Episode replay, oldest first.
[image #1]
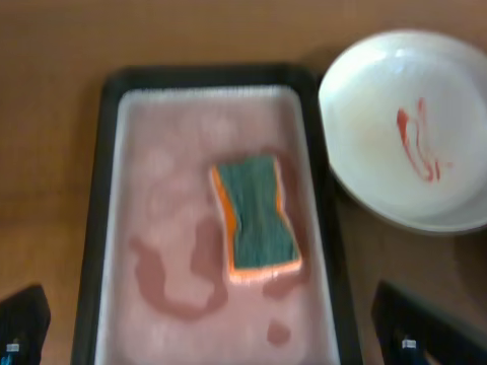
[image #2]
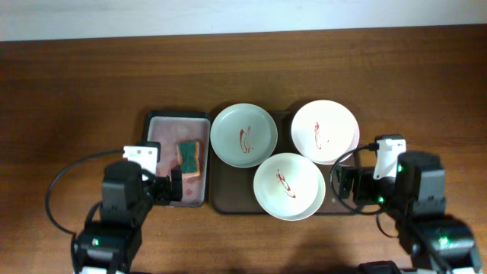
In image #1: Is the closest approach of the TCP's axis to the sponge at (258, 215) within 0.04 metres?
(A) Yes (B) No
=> (B) No
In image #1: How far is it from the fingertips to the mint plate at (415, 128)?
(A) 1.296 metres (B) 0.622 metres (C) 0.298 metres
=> (C) 0.298 metres
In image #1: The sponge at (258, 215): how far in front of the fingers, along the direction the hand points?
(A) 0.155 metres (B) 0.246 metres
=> (A) 0.155 metres
